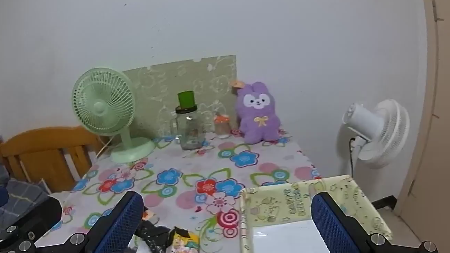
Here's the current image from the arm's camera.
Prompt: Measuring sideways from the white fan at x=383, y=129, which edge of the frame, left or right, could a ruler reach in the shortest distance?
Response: right

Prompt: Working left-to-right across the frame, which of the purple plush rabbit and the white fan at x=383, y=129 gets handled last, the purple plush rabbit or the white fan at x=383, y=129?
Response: the white fan

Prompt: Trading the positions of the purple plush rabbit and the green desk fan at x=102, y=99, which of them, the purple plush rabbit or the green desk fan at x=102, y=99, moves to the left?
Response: the purple plush rabbit

